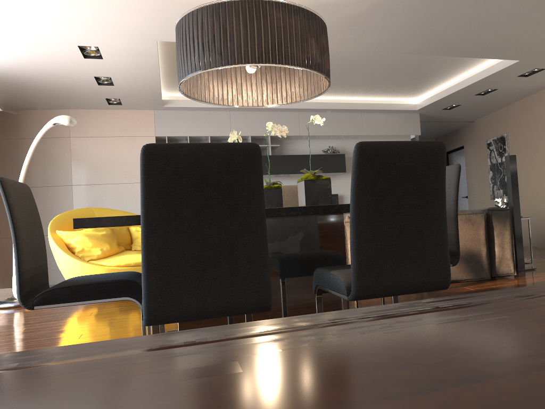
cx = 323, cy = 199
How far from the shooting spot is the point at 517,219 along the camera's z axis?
515 cm

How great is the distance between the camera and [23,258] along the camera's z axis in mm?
1976

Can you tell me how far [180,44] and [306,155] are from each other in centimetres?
557

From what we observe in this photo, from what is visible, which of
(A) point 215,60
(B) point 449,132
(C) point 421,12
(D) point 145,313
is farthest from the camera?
(B) point 449,132

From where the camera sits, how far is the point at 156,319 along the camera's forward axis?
57.5 inches

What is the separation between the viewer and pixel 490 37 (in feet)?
16.3

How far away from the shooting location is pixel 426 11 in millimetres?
4225

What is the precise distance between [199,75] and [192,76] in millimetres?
38

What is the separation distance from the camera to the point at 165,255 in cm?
146

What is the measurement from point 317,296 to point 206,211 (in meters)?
0.81

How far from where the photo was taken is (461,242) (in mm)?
4466

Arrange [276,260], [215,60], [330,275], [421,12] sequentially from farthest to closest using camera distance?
[421,12], [276,260], [215,60], [330,275]

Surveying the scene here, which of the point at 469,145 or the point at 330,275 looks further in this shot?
the point at 469,145

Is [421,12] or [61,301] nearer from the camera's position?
[61,301]

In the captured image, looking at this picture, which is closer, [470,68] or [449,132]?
[470,68]

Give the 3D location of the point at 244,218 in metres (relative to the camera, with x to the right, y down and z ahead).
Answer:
(-0.26, 0.06, 1.54)

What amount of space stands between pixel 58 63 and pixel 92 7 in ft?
4.95

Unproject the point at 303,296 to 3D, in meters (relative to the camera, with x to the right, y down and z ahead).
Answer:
(-0.11, 0.51, 2.47)

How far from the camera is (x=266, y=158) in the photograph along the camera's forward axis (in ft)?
25.0

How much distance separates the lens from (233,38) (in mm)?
2111

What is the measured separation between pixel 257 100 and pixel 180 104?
4.69m

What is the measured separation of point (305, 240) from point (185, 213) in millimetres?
1087

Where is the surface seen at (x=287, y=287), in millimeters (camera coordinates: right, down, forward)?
(-193, 460, 2448)
